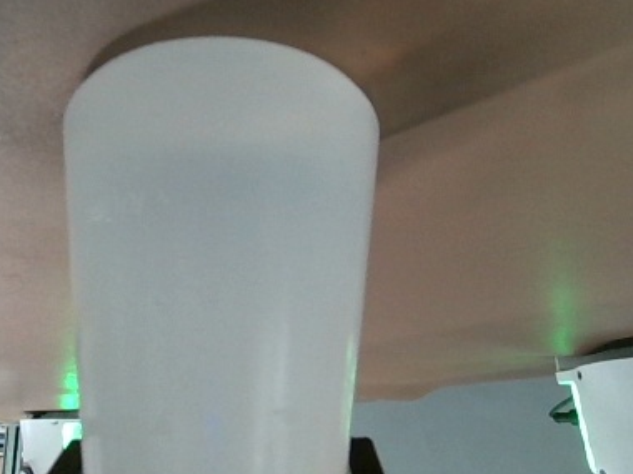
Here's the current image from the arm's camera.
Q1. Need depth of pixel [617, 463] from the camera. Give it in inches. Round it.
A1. It's 20 in away.

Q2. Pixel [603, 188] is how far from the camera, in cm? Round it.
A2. It's 21 cm away.

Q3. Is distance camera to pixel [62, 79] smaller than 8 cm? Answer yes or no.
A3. no

